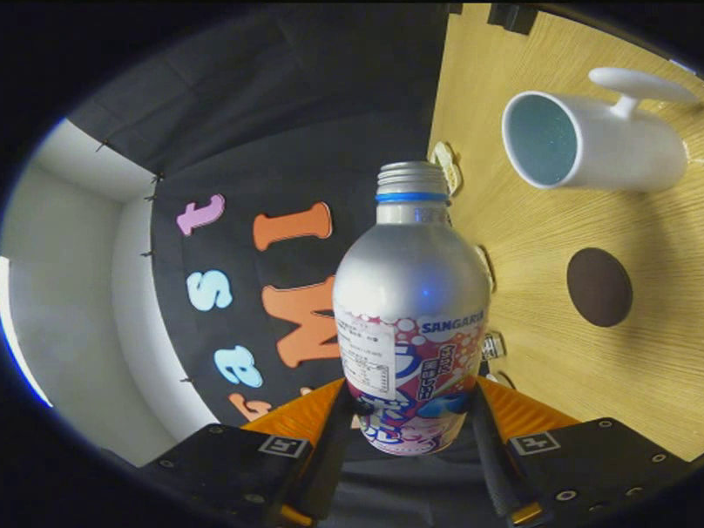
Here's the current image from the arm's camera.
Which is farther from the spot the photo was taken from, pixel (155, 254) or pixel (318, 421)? pixel (155, 254)
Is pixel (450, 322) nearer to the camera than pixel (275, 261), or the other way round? pixel (450, 322)
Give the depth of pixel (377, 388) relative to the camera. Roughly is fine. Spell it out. ten centimetres
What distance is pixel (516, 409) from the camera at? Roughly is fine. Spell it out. nine centimetres
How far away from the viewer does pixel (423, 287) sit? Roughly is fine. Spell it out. nine centimetres
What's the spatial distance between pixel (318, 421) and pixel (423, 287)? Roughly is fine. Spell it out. seven centimetres
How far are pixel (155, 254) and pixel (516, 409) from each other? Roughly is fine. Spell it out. one hundred sixteen centimetres
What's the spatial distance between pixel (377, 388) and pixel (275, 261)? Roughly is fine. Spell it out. seventy-eight centimetres
